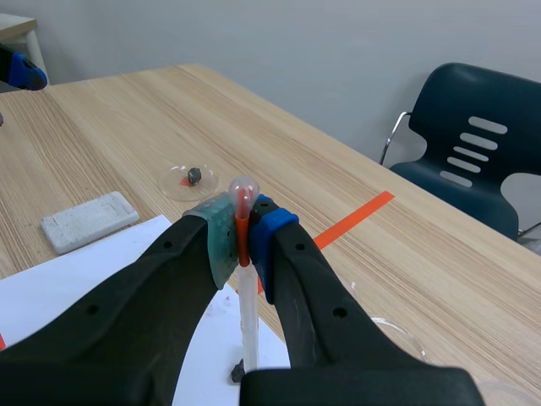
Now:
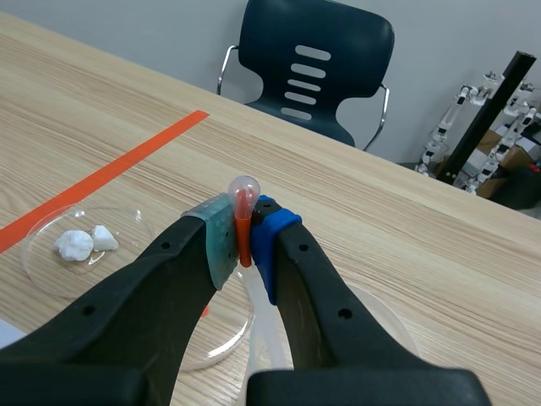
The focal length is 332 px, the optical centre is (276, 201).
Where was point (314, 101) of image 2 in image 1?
[478, 170]
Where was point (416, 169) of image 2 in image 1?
out of view
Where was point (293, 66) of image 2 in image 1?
[463, 135]
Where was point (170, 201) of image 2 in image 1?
[367, 272]
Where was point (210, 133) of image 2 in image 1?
[396, 214]
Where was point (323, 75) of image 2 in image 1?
[494, 147]
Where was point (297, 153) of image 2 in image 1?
[469, 246]
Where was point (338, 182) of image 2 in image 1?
[508, 283]
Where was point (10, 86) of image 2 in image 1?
[259, 157]
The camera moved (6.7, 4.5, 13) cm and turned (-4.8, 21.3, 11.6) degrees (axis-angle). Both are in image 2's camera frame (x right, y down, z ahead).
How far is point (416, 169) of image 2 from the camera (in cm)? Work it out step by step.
In image 1: out of view, so can't triangulate
Depth ≈ 175.7 cm
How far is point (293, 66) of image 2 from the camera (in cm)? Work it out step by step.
In image 1: (463, 135)
Lens distortion: small
Corrected for the turn = (463, 135) rotated by (4.8, -21.3, -11.6) degrees = (309, 93)
Shift in y = 93 − 66 = 27 px
Pixels from centre = 93 − 201 = -108 px
Depth = (focal length × move down − pixels from centre × move ahead) ÷ shift = (332 × 4.5 − (-108) × 13) ÷ 27 = (1494 − (-1404)) ÷ 27 = 2898 ÷ 27 = 107.3 cm
